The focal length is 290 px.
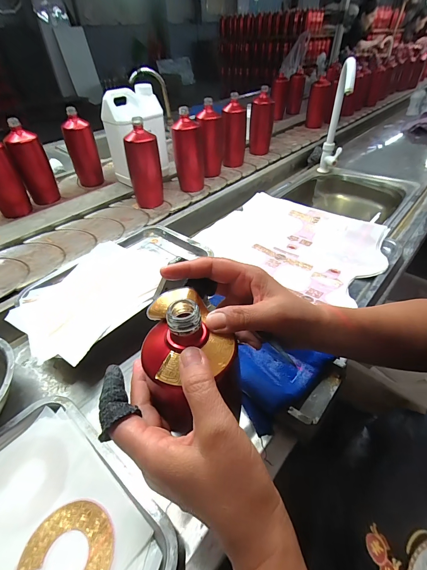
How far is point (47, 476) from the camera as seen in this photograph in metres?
0.311

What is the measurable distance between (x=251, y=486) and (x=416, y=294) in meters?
1.286

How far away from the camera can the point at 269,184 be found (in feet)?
3.178

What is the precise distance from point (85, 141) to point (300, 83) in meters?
1.263

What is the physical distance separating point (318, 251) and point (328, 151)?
0.511 meters

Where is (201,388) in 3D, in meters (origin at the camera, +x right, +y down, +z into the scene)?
(-0.008, 0.067, 0.187)

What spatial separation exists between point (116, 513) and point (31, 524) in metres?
0.084

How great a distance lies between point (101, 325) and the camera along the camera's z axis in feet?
1.385

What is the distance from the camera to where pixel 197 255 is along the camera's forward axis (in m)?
0.542

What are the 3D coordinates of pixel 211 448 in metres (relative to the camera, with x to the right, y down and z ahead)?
(-0.001, 0.097, 0.170)

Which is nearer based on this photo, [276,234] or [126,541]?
[126,541]

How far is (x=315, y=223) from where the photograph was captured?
672 mm

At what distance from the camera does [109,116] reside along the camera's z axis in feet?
2.431

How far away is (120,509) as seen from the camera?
286 mm

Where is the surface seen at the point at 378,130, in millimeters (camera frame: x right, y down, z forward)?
(847, -793, 1484)

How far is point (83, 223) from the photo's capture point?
28.58 inches

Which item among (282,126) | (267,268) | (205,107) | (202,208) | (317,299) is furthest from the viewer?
(282,126)

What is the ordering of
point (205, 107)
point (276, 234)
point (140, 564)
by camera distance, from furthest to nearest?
1. point (205, 107)
2. point (276, 234)
3. point (140, 564)

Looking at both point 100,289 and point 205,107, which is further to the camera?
point 205,107

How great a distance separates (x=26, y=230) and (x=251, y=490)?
721 mm

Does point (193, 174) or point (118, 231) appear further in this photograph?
point (193, 174)

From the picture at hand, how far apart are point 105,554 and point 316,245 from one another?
1.915 feet

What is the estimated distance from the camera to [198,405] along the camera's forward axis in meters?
0.183
